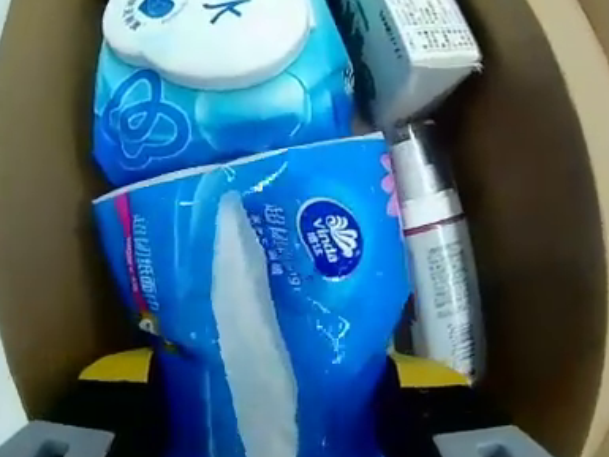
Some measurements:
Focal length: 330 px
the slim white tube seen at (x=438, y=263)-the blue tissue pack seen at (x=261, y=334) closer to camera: the blue tissue pack
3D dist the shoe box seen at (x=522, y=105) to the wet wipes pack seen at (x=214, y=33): 9 centimetres
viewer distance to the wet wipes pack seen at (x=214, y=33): 8 centimetres
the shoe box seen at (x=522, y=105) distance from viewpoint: 8 centimetres
